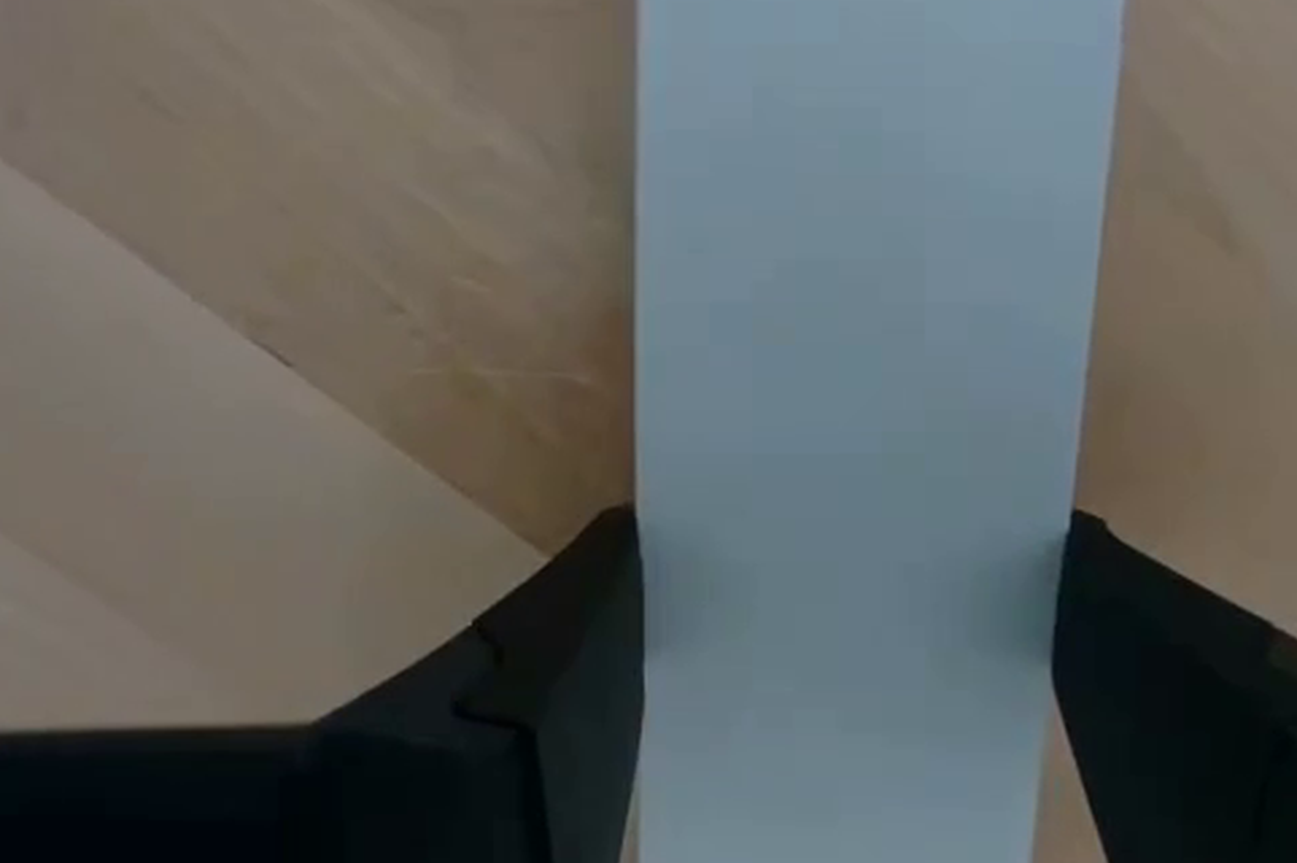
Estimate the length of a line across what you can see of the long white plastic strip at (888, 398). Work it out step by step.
Real size ≈ 4.8 cm
Edges: (641, 395), (1080, 401)
Apparent size = √((1080 - 641)² + (401 - 395)²) = 439 px
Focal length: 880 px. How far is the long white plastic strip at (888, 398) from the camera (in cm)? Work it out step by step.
Depth = focal length · real size / apparent size = 880 · 4.8 / 439 = 9.6 cm
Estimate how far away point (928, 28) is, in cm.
9.0
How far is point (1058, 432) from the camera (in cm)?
9.7
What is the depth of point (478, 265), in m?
0.12
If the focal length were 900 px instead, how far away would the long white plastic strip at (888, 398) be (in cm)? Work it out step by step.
Depth = focal length · real size / apparent size = 900 · 4.8 / 439 = 9.8 cm
